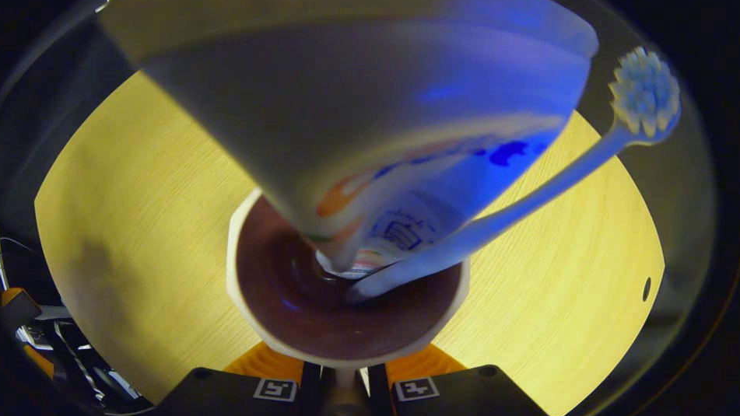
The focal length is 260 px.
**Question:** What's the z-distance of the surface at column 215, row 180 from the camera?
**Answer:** 7.4 inches.

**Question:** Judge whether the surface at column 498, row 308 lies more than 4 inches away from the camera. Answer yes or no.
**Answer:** Yes.

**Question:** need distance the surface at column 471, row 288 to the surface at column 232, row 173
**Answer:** 9.1 inches.

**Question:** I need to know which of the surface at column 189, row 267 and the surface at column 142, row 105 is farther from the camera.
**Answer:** The surface at column 142, row 105.

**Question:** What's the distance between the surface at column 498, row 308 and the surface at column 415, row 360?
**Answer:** 5.3 inches.

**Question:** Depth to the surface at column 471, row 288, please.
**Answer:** 7.2 inches.

